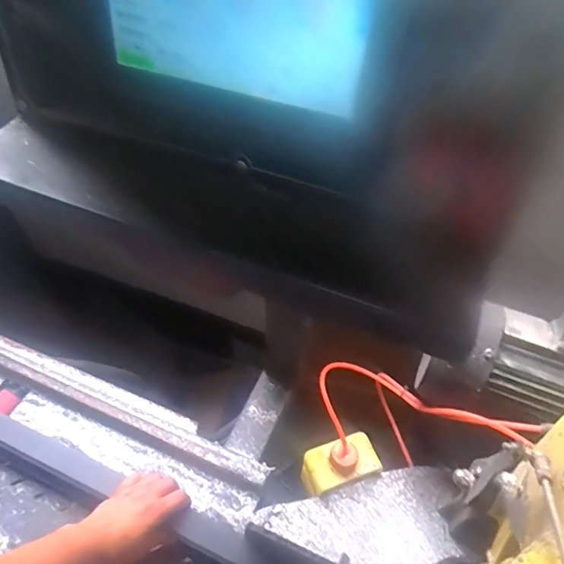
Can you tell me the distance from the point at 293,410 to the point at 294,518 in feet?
0.73

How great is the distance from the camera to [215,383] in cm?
127.8

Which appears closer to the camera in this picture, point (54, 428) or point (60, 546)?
point (60, 546)

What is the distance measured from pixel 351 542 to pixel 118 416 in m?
0.38

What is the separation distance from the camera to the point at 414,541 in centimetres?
58.6

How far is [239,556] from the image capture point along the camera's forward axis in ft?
1.93

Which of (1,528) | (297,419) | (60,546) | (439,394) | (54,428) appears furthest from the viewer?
(297,419)

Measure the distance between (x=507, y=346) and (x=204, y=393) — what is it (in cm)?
88.8

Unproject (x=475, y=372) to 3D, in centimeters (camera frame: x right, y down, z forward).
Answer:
(22.2, 10.4, 53.8)

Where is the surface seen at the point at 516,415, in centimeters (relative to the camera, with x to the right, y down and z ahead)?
(26.2, 14.9, 52.4)

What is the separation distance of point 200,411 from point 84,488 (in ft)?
1.87

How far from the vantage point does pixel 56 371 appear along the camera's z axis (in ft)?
2.51

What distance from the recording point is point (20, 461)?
67.9cm

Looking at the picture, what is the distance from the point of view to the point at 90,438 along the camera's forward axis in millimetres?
707

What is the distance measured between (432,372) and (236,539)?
32.8 centimetres

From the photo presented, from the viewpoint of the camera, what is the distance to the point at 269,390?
783 mm

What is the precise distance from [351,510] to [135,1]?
2.010 ft

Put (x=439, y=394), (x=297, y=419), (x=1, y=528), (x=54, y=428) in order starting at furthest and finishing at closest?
(x=297, y=419), (x=54, y=428), (x=1, y=528), (x=439, y=394)

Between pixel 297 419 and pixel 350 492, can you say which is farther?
pixel 297 419

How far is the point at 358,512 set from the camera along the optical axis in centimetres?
62.2

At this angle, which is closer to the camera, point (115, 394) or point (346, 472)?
point (346, 472)

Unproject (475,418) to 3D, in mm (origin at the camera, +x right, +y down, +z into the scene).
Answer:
(221, 156, 535)

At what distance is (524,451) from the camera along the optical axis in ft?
1.28
